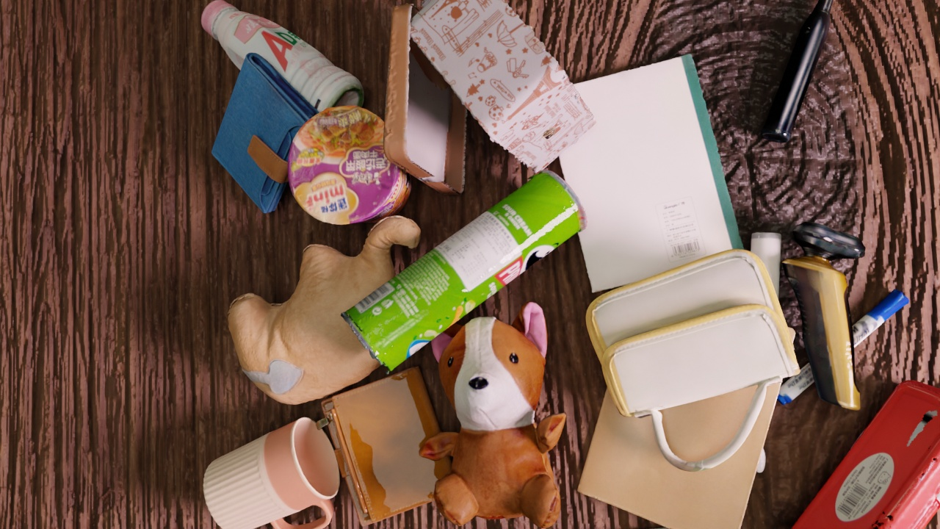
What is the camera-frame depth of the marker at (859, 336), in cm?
61.8
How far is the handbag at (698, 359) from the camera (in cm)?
59.8
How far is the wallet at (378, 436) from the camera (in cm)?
66.9
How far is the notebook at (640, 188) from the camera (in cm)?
66.4
